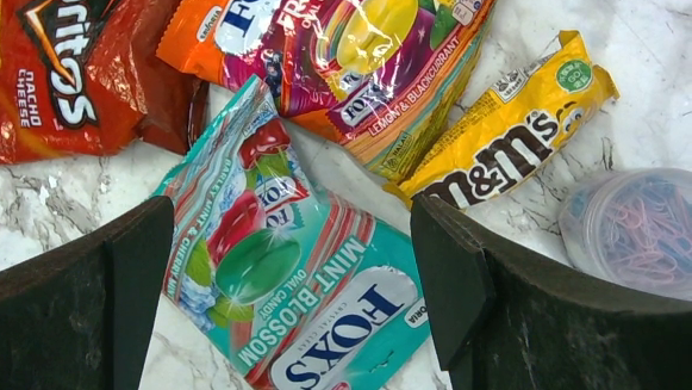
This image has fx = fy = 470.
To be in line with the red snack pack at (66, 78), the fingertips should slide 13.7 centimeters left.
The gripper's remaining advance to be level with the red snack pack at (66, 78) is 12.8 centimeters.
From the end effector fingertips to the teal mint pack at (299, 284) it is 10.1 centimeters.
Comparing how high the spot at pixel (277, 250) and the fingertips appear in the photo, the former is lower.
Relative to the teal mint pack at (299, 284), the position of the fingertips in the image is higher.
